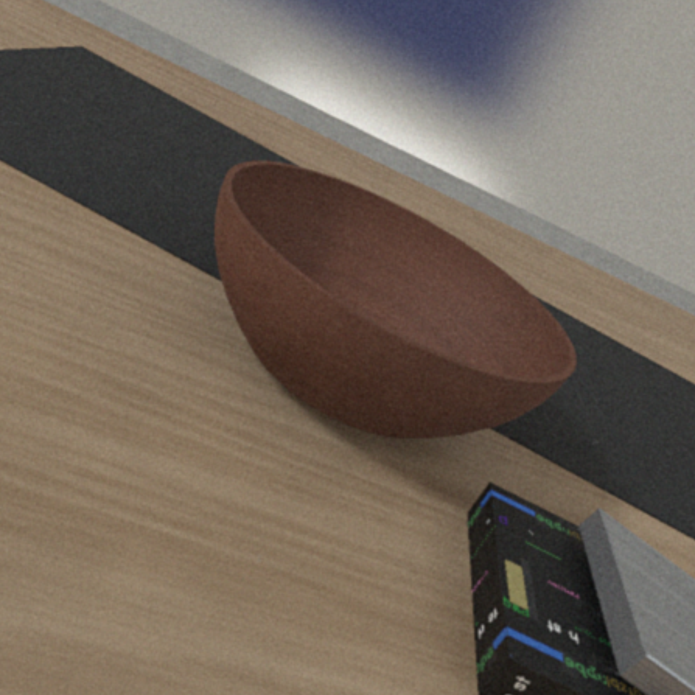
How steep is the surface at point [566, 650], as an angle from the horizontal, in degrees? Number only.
0
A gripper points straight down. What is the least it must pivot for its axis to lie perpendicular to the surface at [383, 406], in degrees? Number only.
57
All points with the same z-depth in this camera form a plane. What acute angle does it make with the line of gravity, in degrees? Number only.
24
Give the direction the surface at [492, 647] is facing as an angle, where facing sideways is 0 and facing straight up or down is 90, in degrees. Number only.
0
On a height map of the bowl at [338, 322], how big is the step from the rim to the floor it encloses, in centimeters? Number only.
4.4
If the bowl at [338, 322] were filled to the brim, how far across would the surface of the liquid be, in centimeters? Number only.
13.3
